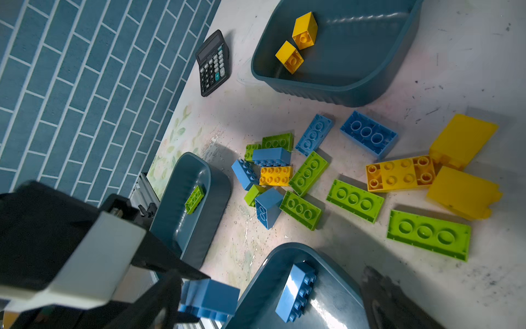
If each half of the frame held a separate inventory, which half's inventory, left or right, would be missing the green brick seen at (442, 237)?
left
Which side should I shove the yellow brick seen at (463, 192) from, left or right, so it slides out of the frame across the more distant side edge?
right
Compared with the left side of the image, does the right side show less or more of the yellow brick seen at (463, 192)?
more
Taking the green brick seen at (442, 237) as zero, is the gripper's sideways error toward the camera's left or right?
left
